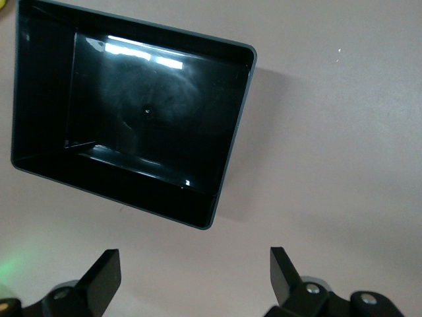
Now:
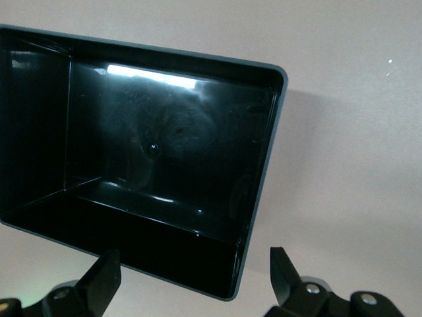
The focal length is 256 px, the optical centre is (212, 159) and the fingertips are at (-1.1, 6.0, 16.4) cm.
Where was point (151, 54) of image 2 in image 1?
[149, 30]
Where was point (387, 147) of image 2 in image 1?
[334, 118]
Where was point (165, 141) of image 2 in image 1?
[157, 107]
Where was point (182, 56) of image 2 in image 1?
[176, 33]
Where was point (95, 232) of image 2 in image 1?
[96, 179]
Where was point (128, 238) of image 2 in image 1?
[124, 185]
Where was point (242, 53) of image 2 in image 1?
[226, 35]
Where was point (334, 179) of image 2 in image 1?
[294, 143]
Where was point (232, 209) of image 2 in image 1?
[211, 167]
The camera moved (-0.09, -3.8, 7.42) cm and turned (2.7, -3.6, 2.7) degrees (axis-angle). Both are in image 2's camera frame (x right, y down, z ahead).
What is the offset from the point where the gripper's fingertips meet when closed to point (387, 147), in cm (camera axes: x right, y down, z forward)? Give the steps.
Match in image 1: (334, 118)
Lens distortion: small
With the camera's turn undone = (334, 118) rotated by (-2.7, 3.6, -2.7) degrees = (352, 123)
Parallax in x = 352 - 387 = -35 px
Pixels from centre = 352 - 212 = 140 px
Depth = (focal length × move right - pixels from centre × move ahead) / parallax = (256 × (-0.09) - 140 × 7.42) / (-35) = (-23.04 - 1038.8) / (-35) = -1061.84 / (-35) = 30.3 cm
Right of the camera ≈ 20.9 cm
Down from the camera ≈ -1.4 cm
Offset = (right, down, depth) - fingertips = (20.9, -1.4, 30.3) - (-1.1, 6.0, 16.4) = (22.0, -7.4, 13.9) cm
Between the fingers? no
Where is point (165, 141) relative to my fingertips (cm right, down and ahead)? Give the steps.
Match in image 1: (157, 107)
Lens distortion: small
With the camera's turn undone = (157, 107) rotated by (-2.7, 3.6, -2.7) degrees = (172, 122)
Parallax in y = 122 - 141 = -19 px
Pixels from centre = 122 - 159 = -37 px
Depth = (focal length × move down - pixels from centre × move ahead) / parallax = (256 × (-3.8) - (-37) × 7.42) / (-19) = (-972.8 - (-274.54)) / (-19) = -698.26 / (-19) = 36.8 cm
Right of the camera = (x - centre x) × depth / focal length = (165 - 212) × 36.8 / 256 = -6.8 cm
Down from the camera = (y - centre y) × depth / focal length = (141 - 159) × 36.8 / 256 = -2.6 cm
Offset = (right, down, depth) - fingertips = (-6.8, -2.6, 36.8) - (-1.1, 6.0, 16.4) = (-5.7, -8.6, 20.4) cm
Between the fingers? no
